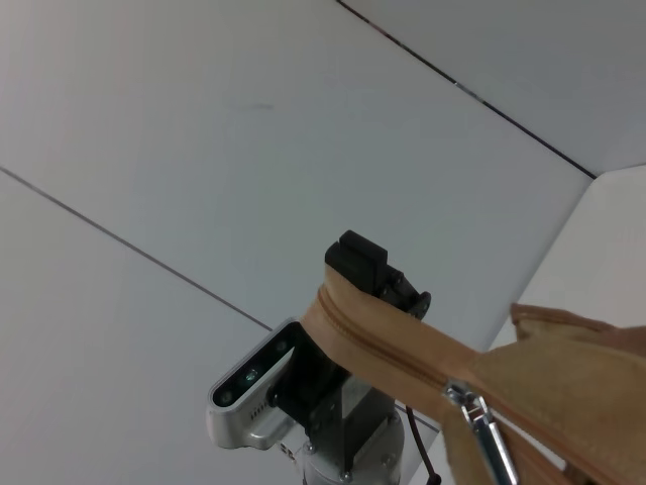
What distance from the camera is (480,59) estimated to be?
0.778m

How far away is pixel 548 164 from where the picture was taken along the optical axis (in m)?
0.852

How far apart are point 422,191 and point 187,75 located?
0.345 metres

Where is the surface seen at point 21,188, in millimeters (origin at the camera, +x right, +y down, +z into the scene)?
(-383, -69, 767)

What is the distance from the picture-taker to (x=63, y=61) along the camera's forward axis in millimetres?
775

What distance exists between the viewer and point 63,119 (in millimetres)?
774

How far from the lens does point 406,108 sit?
82.9cm

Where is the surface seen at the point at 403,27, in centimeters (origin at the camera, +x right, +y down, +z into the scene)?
(9.6, -28.3, 80.5)

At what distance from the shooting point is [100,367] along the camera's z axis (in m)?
0.779

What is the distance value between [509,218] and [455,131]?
0.140 meters

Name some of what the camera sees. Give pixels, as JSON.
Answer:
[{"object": "zipper", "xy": [394, 354]}]

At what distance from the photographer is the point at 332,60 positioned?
816mm

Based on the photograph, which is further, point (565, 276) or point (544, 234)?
point (544, 234)

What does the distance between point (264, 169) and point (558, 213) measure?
40.8 centimetres

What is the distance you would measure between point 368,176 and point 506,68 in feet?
0.711

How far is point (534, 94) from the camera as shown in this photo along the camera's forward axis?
773 mm
